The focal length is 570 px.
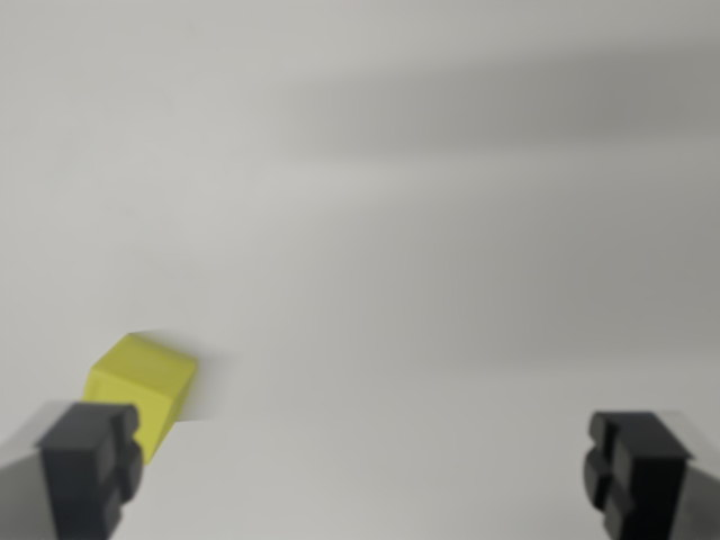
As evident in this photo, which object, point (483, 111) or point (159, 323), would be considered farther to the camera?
point (159, 323)

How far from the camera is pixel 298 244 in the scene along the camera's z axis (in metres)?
0.387

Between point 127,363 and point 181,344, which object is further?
point 181,344

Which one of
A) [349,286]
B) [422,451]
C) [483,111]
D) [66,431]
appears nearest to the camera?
[66,431]

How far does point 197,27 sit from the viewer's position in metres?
0.351

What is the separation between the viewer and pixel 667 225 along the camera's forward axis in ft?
1.242

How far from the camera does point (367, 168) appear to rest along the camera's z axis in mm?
372

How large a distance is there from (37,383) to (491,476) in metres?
0.340

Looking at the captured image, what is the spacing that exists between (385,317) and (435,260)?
0.177 feet

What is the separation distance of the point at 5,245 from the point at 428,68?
0.306 m

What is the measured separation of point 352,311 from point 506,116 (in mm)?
164

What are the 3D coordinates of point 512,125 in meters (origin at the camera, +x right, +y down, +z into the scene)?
(0.091, -0.093, 0.363)

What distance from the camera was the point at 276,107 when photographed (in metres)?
0.363

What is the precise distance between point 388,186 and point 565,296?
0.470 ft

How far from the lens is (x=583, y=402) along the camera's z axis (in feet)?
1.355

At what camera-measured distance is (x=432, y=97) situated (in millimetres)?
360

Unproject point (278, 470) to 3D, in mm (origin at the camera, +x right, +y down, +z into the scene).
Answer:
(-68, 151, 433)

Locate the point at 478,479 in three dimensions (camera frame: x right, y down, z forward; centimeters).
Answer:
(8.3, 15.7, 43.1)

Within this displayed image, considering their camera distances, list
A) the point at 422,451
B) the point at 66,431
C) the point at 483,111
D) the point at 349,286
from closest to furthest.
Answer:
the point at 66,431, the point at 483,111, the point at 349,286, the point at 422,451

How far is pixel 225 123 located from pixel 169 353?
16.6 cm

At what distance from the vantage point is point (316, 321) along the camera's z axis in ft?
1.316

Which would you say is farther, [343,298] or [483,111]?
[343,298]

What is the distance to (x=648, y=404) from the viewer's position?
41.2 cm
